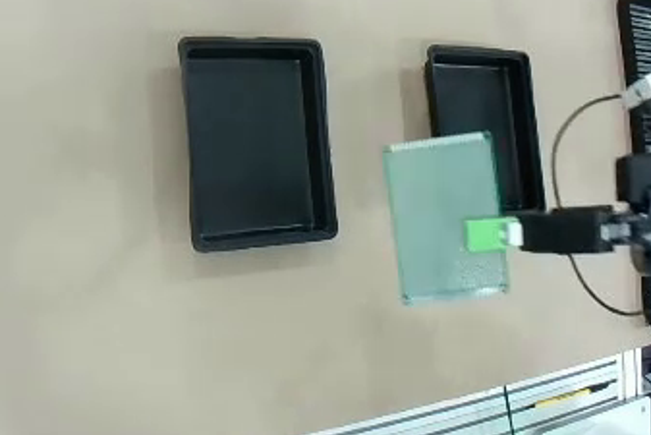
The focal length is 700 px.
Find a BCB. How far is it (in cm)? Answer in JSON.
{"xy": [433, 198], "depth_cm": 51.4}
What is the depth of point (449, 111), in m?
0.744
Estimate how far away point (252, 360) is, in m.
0.646
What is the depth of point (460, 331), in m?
0.754
